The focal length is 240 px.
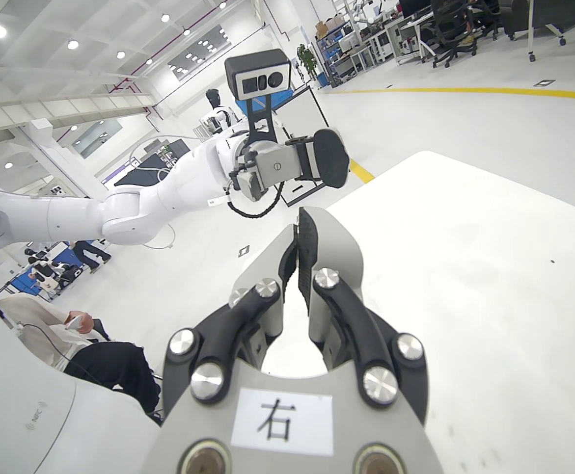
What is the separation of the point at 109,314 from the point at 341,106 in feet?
17.016

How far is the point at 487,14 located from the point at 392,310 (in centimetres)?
488.2

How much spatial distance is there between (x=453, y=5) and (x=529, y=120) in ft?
8.819

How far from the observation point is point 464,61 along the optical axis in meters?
2.842

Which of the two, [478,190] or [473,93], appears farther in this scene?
[473,93]

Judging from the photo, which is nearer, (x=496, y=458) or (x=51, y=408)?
(x=496, y=458)

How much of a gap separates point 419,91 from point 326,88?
12.016 ft

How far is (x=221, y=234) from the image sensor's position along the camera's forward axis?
9.698ft

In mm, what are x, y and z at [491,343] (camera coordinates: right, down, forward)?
(226, 118, 253)

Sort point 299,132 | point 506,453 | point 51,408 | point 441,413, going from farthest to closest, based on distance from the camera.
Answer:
point 299,132 → point 51,408 → point 441,413 → point 506,453

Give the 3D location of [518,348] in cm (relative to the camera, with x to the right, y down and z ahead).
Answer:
(24.2, 11.7, 23.5)

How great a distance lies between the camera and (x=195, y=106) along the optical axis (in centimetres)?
588.6

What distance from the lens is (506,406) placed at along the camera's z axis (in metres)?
0.210

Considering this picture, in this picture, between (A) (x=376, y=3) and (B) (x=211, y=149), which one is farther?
(A) (x=376, y=3)

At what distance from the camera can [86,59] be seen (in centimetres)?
407.6

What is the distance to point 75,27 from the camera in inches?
126.27

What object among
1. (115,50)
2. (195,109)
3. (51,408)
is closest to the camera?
(51,408)

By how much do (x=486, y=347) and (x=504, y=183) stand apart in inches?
11.32

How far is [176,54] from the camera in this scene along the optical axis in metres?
5.410

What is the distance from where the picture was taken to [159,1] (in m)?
3.881

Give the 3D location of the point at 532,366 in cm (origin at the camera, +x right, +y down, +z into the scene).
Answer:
(24.2, 12.9, 21.9)

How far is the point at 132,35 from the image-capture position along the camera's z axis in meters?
4.326

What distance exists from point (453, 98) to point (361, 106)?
6.178ft
